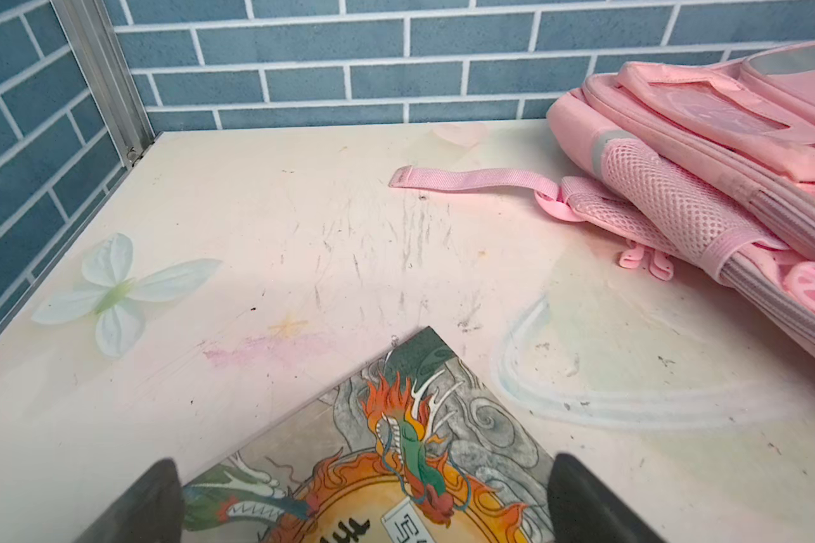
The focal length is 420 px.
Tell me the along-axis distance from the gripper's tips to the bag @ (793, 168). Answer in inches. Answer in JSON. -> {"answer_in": 6.4}
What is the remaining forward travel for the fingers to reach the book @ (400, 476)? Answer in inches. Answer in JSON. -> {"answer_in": 2.4}
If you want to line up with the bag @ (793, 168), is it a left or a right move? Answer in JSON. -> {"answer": "right"}
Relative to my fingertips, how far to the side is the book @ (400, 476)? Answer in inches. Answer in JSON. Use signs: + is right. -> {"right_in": 0.8}
